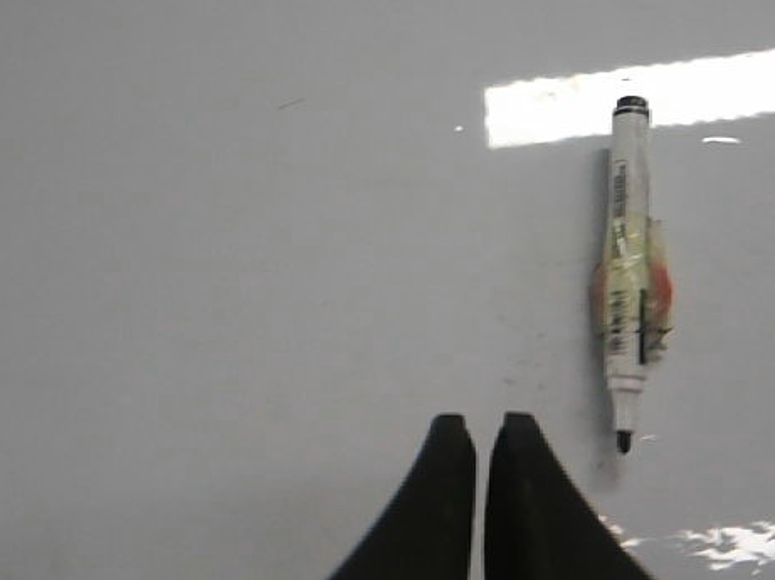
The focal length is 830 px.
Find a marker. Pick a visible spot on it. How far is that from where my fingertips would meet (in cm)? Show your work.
Where the fingertips would meet: pixel (478, 474), depth ≈ 11.6 cm
Marker: pixel (632, 288), depth ≈ 29.9 cm
Forward = object depth - fingertip depth = 29.9 - 11.6 = 18.3 cm
Right of the fingertips ≈ 5.5 cm
Down from the fingertips ≈ -1.5 cm
Distance = sqrt(forward^2 + right^2 + down^2) = sqrt(18.3^2 + 5.5^2 + (-1.5)^2) = 19.2 cm
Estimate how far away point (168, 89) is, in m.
0.353
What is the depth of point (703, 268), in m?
0.328
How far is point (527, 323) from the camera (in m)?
0.321
